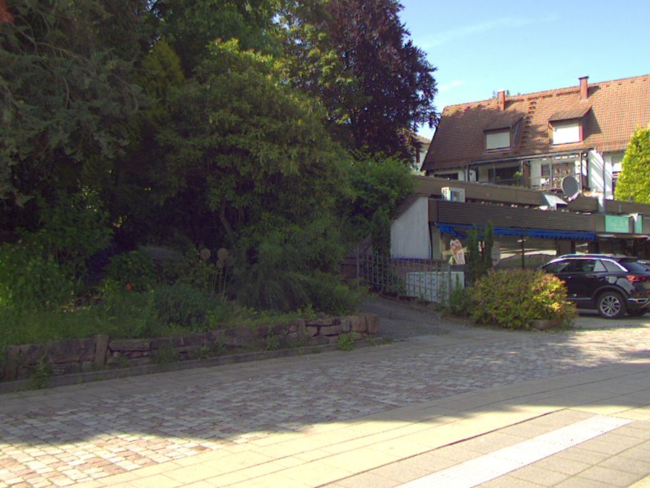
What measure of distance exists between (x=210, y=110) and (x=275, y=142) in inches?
56.1

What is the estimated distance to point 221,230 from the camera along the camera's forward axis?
11047 millimetres

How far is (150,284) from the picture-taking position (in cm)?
985

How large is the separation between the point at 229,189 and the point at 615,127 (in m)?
48.6

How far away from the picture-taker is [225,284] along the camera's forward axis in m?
11.1

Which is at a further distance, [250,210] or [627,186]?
[627,186]

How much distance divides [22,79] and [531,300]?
31.8 feet

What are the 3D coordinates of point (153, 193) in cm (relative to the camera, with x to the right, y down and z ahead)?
(-270, -76, 1028)

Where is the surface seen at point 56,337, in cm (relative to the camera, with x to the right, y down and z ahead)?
(-304, 101, 731)

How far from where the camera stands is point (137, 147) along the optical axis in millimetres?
10863

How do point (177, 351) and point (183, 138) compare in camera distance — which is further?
point (183, 138)

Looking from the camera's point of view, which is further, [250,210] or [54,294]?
[250,210]

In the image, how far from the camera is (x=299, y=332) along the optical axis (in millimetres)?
9676

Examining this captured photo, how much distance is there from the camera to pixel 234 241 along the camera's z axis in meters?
10.9

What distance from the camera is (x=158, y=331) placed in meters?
8.32

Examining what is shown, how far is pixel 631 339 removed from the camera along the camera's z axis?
11.7 meters

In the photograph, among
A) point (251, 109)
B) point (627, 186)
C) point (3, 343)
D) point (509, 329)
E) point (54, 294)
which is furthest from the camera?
point (627, 186)

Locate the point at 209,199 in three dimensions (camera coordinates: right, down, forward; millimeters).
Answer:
(-1859, -683, 10498)

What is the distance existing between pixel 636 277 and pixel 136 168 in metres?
12.0

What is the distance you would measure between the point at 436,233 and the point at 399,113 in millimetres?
30720

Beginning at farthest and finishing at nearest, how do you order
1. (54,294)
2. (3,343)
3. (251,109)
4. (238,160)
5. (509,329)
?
(509,329) → (251,109) → (238,160) → (54,294) → (3,343)

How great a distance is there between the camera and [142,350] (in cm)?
785

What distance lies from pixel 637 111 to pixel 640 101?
47.6 inches
